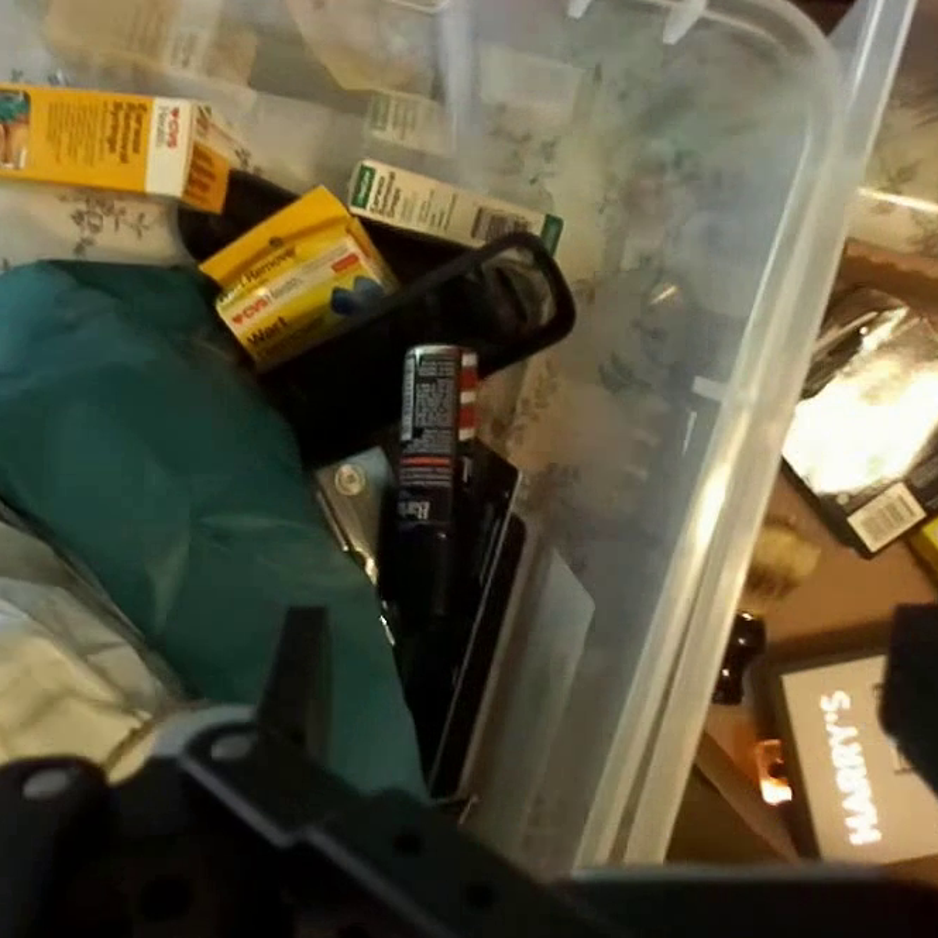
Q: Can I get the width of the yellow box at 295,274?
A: 6.0 centimetres
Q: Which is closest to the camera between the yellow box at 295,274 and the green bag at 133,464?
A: the green bag
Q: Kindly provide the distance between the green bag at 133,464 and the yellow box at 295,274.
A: 23.0 centimetres
